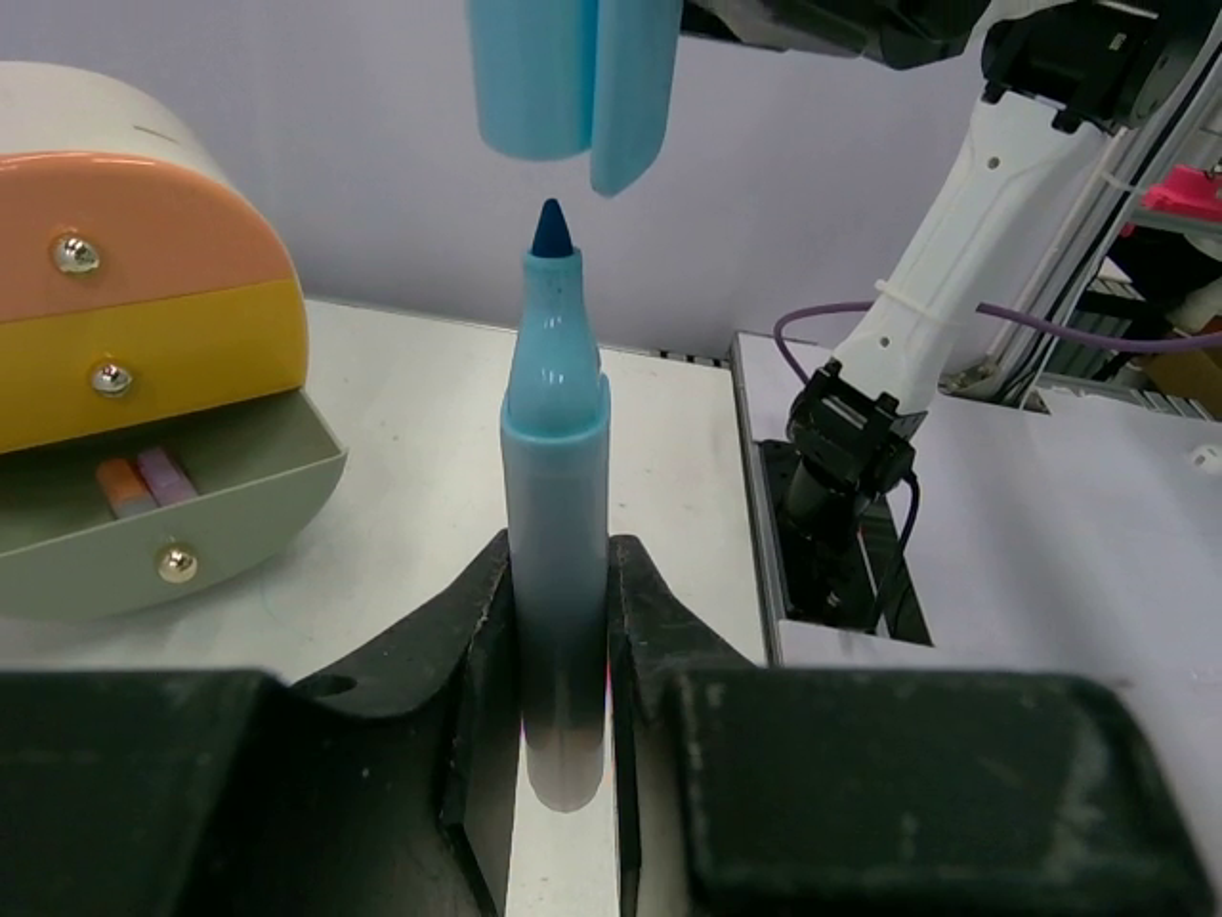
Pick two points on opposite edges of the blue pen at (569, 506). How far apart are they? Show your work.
Physical span ≈ 1.4 cm
Edges: (506, 506), (606, 506)
Span in the image = 606 − 506 = 100 px
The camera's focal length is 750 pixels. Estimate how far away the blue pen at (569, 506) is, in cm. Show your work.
Distance from the camera = focal length × physical span ÷ span in the image = 750 × 1.4 ÷ 100 = 10.5 cm
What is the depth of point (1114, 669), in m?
0.564
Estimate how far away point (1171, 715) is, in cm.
54.0
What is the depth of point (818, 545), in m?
0.597
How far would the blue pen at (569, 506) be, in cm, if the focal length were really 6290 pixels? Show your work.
Distance from the camera = focal length × physical span ÷ span in the image = 6290 × 1.4 ÷ 100 = 88.1 cm
